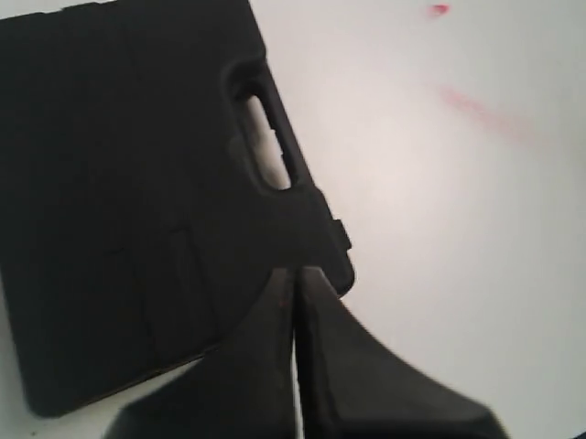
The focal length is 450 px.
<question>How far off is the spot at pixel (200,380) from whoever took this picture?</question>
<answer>0.066m.</answer>
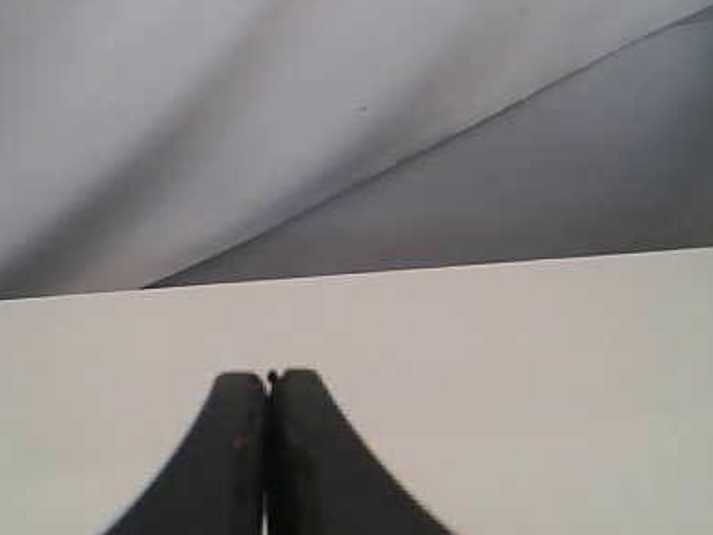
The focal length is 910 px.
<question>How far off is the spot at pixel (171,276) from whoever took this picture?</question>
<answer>0.977m.</answer>
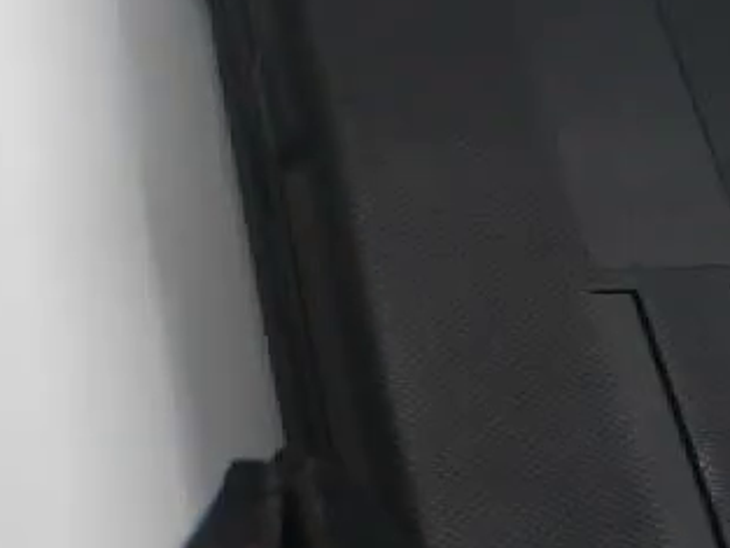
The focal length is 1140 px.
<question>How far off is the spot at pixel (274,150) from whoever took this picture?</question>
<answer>0.285m.</answer>
